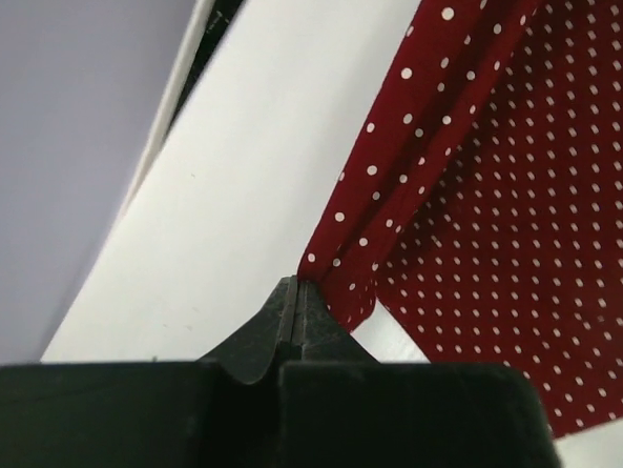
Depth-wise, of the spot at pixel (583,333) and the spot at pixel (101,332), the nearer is the spot at pixel (583,333).
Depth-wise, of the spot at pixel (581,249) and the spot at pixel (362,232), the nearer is the spot at pixel (362,232).
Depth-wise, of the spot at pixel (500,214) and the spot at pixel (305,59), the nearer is the spot at pixel (500,214).
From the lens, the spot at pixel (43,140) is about 0.358 m away.
